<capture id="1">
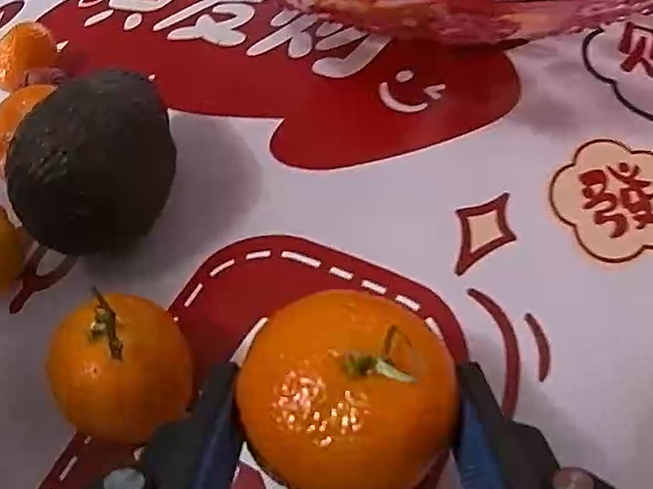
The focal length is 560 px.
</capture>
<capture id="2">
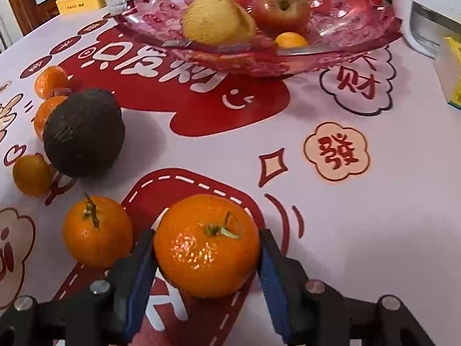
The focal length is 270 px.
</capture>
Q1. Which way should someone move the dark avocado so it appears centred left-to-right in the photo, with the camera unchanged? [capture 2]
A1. right

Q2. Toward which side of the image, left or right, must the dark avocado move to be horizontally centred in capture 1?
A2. right

